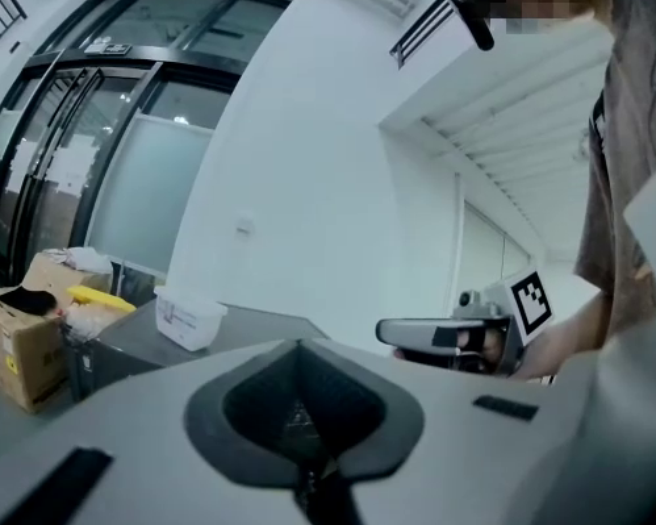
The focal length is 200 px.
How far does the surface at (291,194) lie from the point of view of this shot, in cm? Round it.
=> 119 centimeters from the camera.
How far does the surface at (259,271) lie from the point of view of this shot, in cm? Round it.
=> 113 centimeters from the camera.
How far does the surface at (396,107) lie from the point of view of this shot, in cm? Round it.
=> 126 centimeters from the camera.
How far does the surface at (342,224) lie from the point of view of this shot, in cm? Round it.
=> 134 centimeters from the camera.
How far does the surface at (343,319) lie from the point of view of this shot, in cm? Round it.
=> 137 centimeters from the camera.
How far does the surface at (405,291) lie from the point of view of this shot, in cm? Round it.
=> 161 centimeters from the camera.
